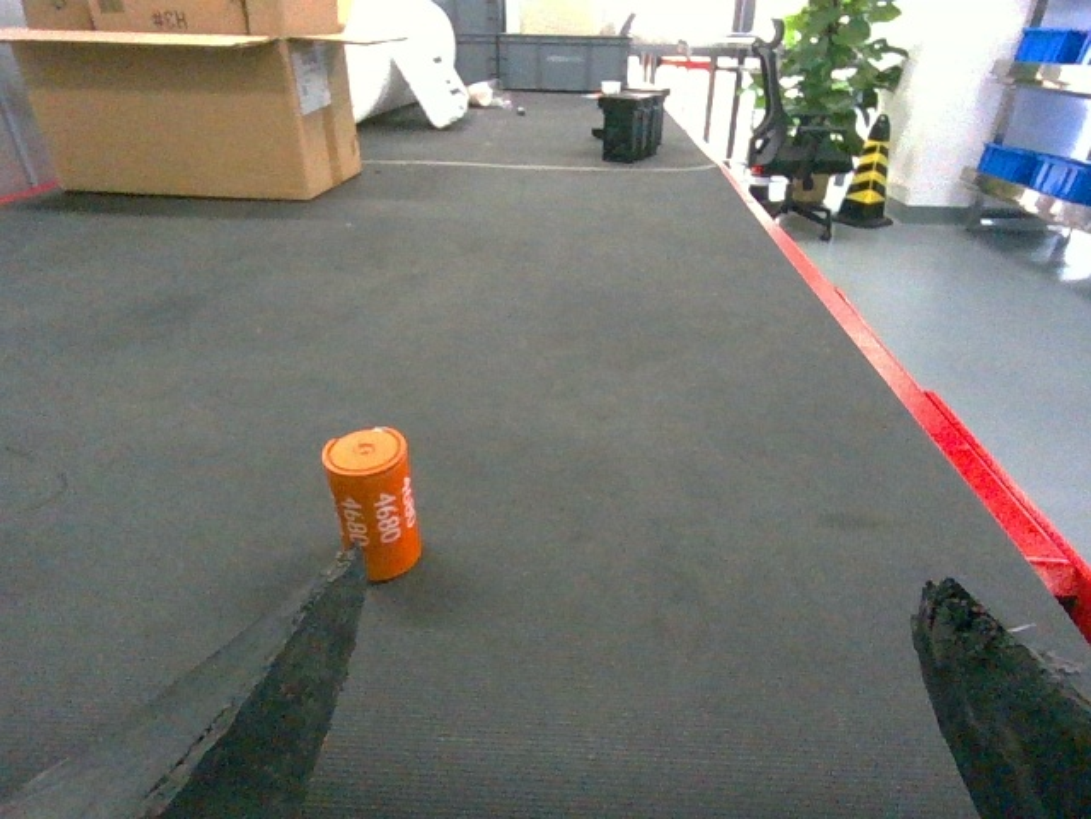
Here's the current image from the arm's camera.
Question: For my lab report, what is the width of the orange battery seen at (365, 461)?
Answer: I'd say 40 mm.

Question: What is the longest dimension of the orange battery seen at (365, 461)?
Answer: Maybe 86 mm.

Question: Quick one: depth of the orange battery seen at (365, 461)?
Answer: Close to 364 mm.

